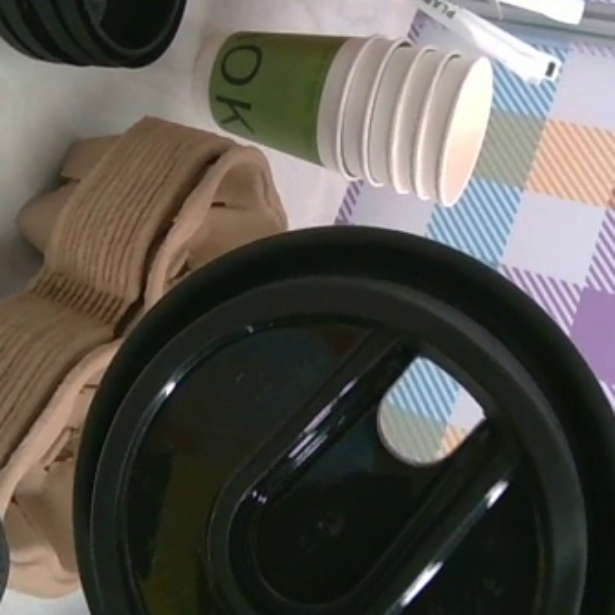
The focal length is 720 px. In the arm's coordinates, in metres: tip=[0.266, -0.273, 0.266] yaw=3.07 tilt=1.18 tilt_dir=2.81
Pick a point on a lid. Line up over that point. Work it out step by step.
Lid: pixel (365, 592)
Going straight down, the gripper lands: left of the picture
Offset right in the picture ≈ 0.013 m
Offset up in the picture ≈ -0.045 m
Picture right, in the arm's axes = (cos(yaw), sin(yaw)) = (cos(3.07), sin(3.07)) = (-0.997, 0.072)
Picture up, in the arm's axes = (-sin(yaw), cos(yaw)) = (-0.072, -0.997)
Move = offset right × picture right + offset up × picture up = 0.013 × (-0.997, 0.072) + (-0.045) × (-0.072, -0.997) = (-0.010, 0.046) m
Goal = tip + move = (0.266, -0.273) + (-0.010, 0.046) = (0.256, -0.227) m
Distance to move = √((-0.010)² + 0.046²) = 0.047 m
Lined up already (within 0.02 m)? 0.047 ≥ 0.02, so no
